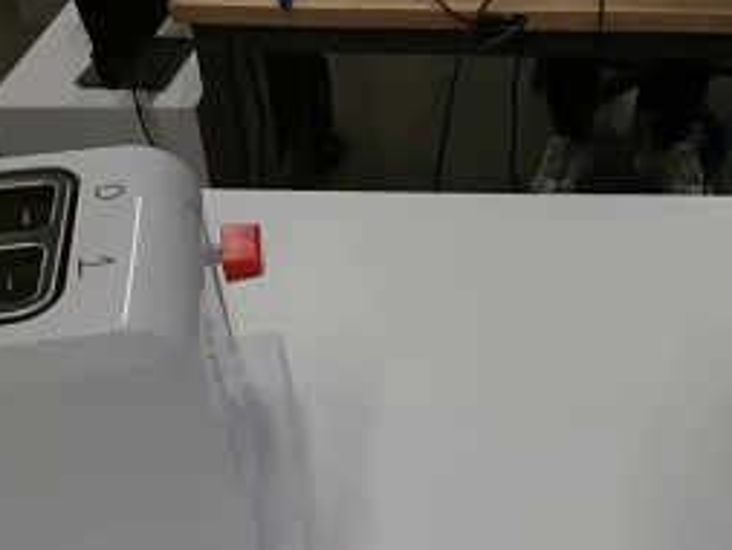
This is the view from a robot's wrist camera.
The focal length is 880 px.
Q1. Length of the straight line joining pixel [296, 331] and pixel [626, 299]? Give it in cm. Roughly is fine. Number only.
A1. 26

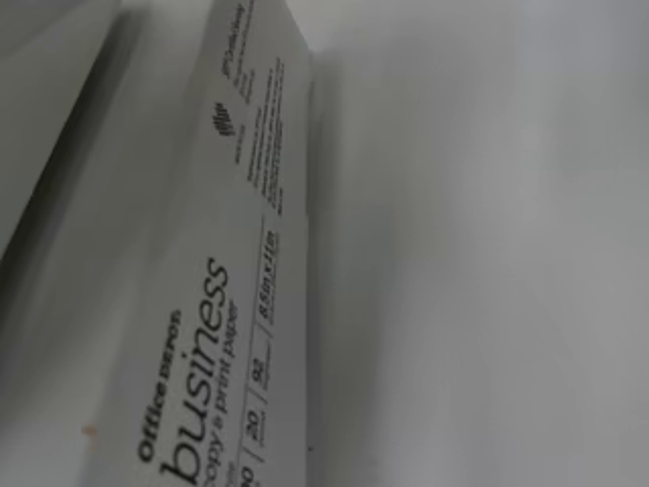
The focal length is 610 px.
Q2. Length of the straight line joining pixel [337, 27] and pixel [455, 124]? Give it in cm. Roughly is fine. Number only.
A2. 9

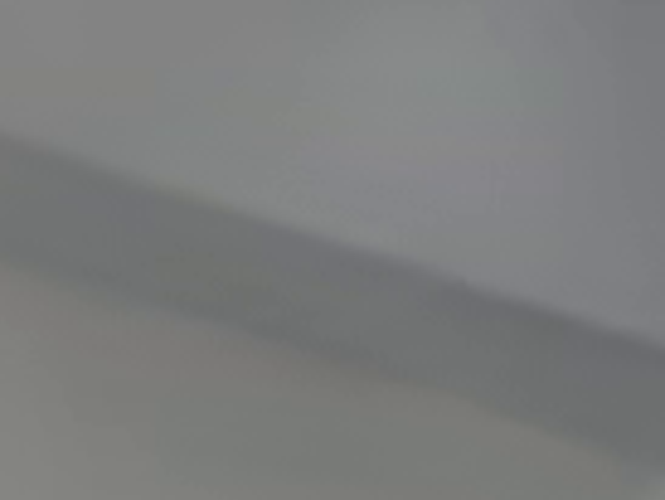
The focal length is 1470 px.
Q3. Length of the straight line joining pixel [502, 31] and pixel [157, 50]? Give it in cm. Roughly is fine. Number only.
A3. 6

